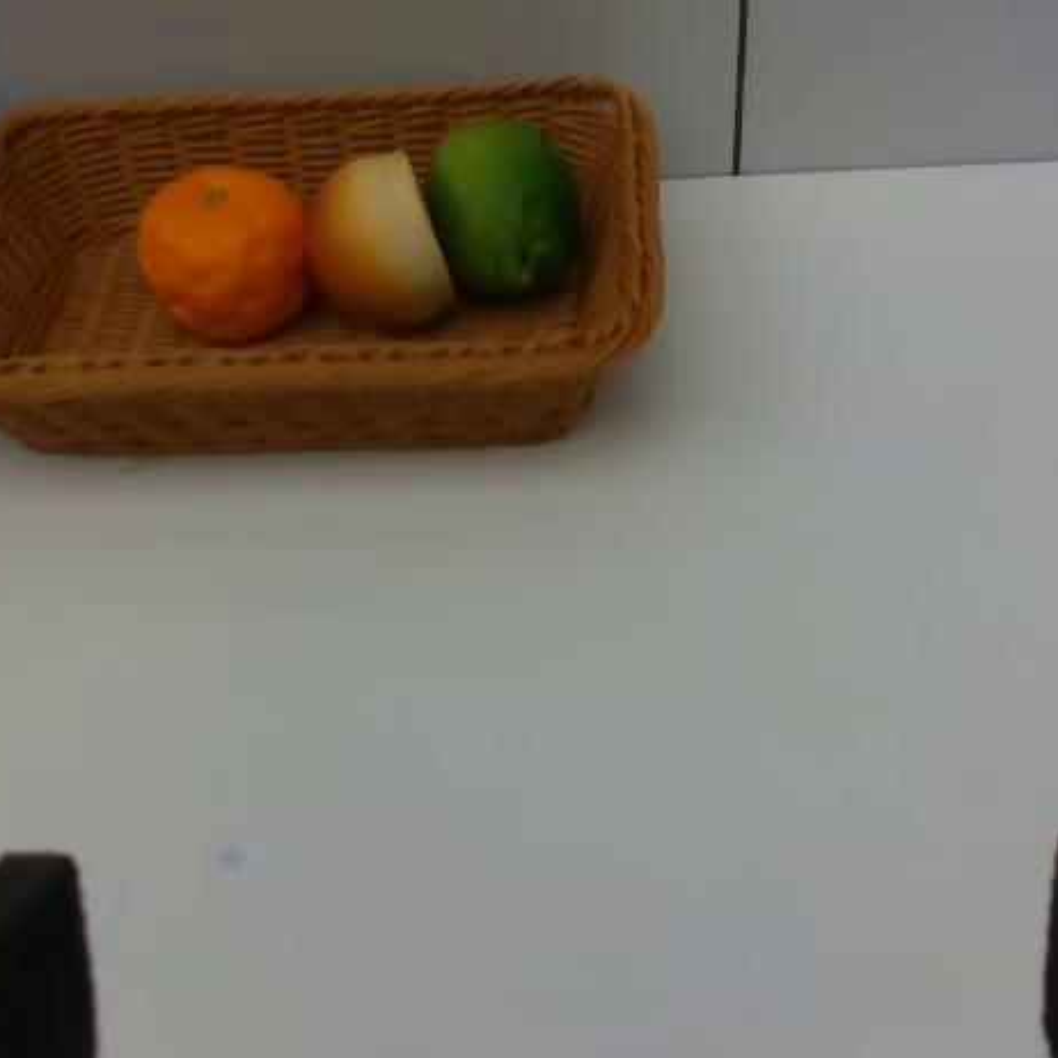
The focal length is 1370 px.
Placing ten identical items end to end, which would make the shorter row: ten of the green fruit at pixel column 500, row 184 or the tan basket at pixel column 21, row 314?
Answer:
The green fruit
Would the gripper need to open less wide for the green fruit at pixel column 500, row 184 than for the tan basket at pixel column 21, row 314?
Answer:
Yes
